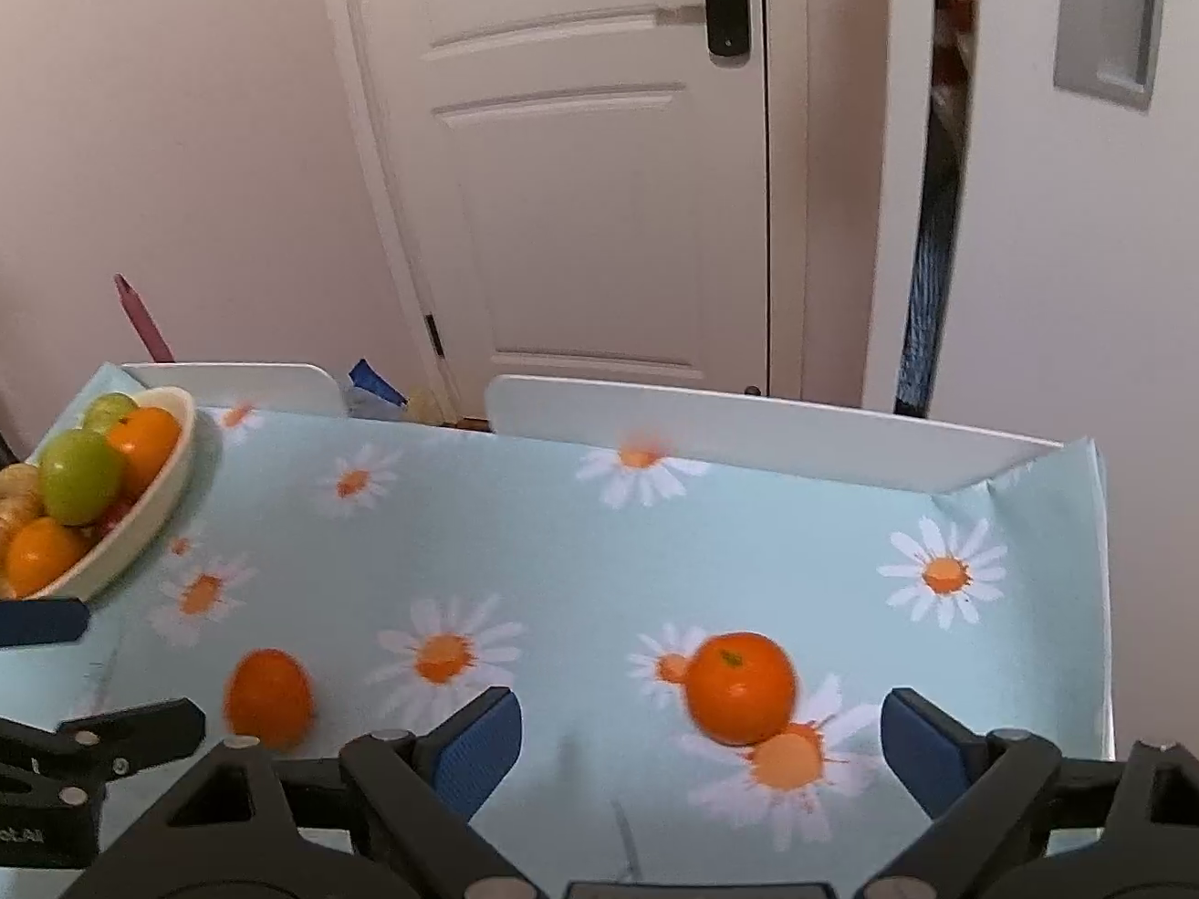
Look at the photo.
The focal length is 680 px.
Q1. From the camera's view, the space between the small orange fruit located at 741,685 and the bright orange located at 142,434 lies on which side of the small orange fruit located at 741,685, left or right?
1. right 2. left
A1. 2

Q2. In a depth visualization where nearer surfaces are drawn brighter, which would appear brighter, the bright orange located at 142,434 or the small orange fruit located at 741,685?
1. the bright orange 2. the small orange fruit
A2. 2

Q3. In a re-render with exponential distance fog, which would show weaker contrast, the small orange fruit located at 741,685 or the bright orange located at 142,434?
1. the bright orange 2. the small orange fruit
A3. 1

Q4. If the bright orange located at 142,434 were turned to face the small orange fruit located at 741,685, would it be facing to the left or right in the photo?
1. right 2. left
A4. 1

